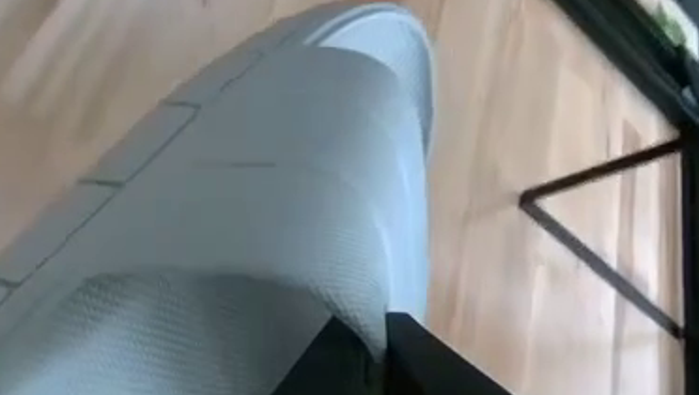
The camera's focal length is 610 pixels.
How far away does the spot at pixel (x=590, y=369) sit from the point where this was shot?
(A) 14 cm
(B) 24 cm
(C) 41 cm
C

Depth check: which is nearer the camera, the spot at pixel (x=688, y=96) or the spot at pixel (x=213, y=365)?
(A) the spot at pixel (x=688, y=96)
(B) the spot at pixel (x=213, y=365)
B

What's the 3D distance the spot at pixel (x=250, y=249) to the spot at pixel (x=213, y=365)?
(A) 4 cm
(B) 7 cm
A

